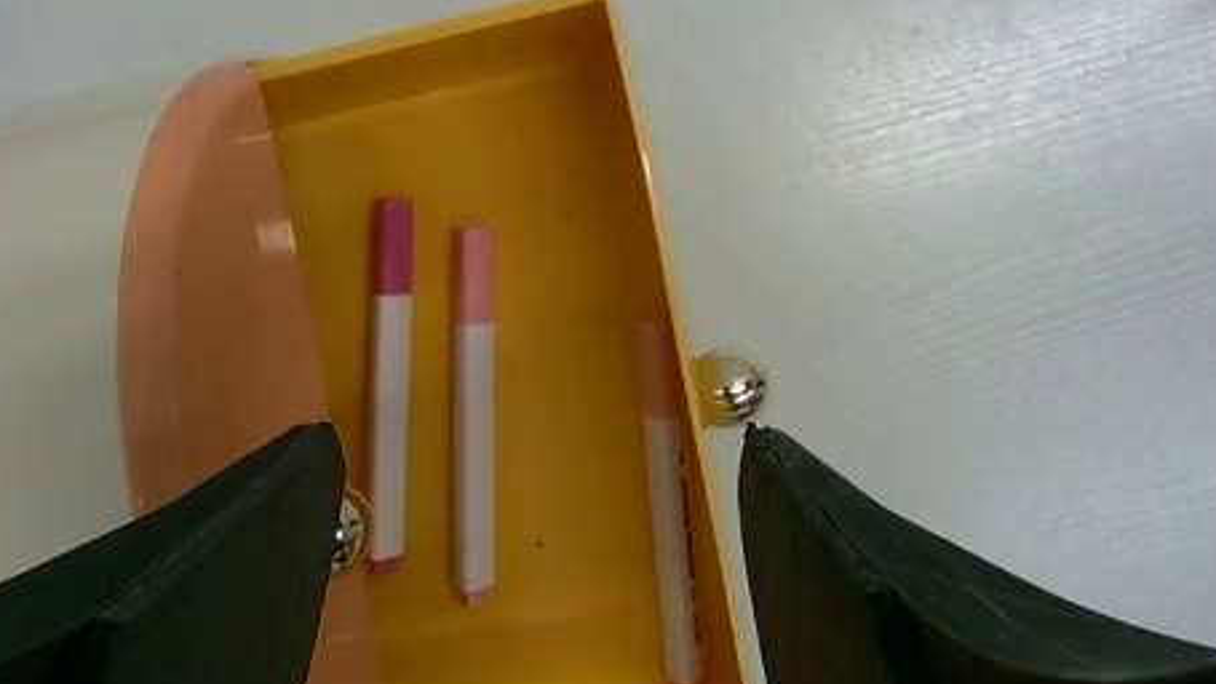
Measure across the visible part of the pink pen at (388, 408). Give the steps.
True size: about 12.0 cm
Edges: (384, 573), (395, 199)
Size in pixels = sqrt((395 - 384)^2 + (573 - 199)^2) = 374 px
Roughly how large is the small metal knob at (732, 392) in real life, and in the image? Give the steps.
True size: about 2.0 cm
Edges: (732, 351), (732, 426)
Size in pixels = 426 - 351 = 75 px
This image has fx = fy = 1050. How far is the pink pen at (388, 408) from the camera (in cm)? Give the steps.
Depth = focal length * true size / size in pixels = 1050 * 12.0 / 374 = 33.7 cm
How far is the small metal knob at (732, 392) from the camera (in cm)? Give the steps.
Depth = focal length * true size / size in pixels = 1050 * 2.0 / 75 = 28.0 cm
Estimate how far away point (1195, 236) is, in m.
0.402
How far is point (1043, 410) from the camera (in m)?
0.416
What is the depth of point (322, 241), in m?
0.333
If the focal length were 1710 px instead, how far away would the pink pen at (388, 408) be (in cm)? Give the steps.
Depth = focal length * true size / size in pixels = 1710 * 12.0 / 374 = 54.9 cm
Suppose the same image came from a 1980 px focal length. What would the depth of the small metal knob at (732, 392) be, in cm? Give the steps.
Depth = focal length * true size / size in pixels = 1980 * 2.0 / 75 = 52.8 cm
